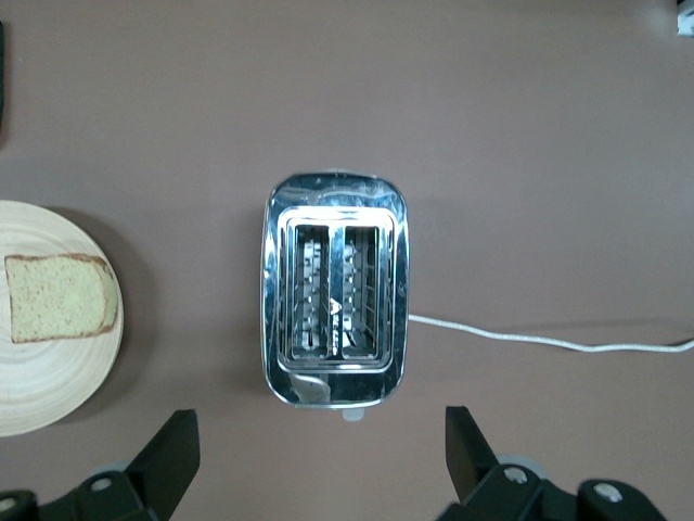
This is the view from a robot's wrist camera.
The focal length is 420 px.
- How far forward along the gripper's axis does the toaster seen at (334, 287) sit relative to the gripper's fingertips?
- Around 275 millimeters forward.
